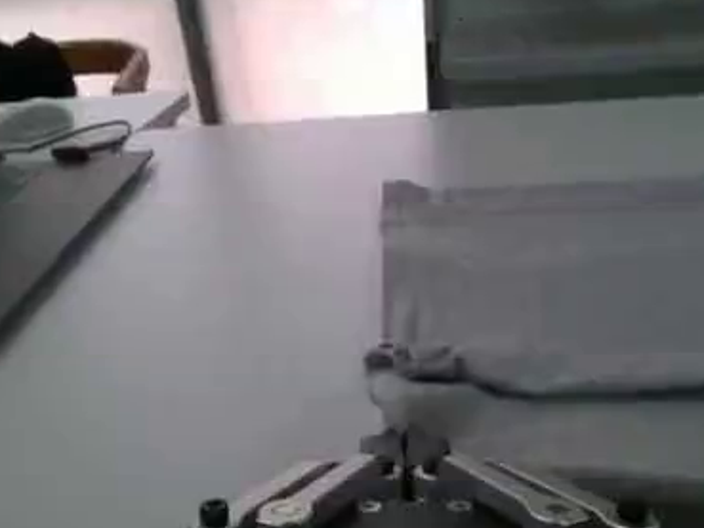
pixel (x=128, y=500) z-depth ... 27 cm.
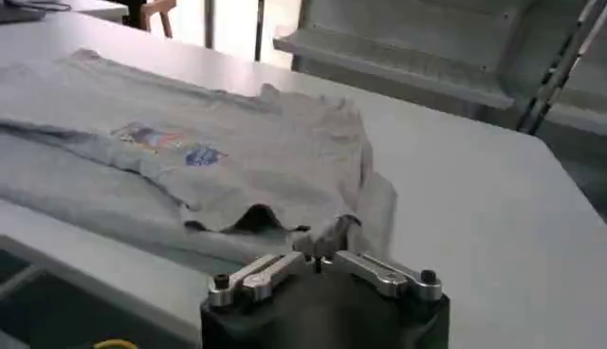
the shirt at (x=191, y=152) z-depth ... 36 cm.
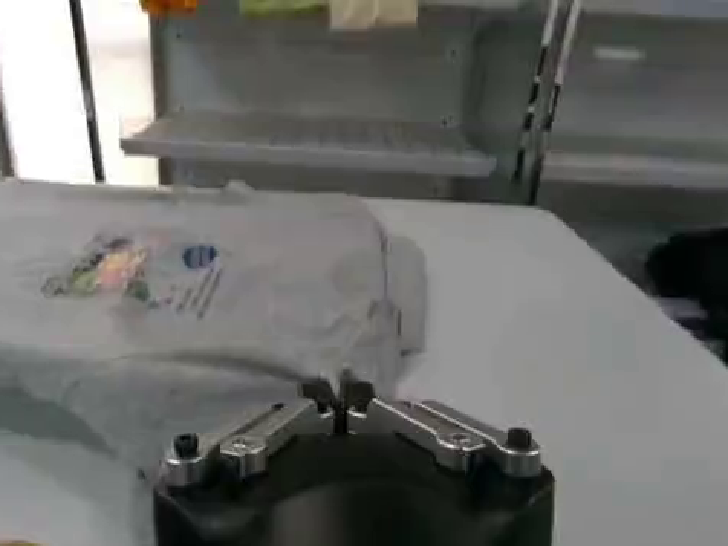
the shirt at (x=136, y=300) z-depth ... 40 cm.
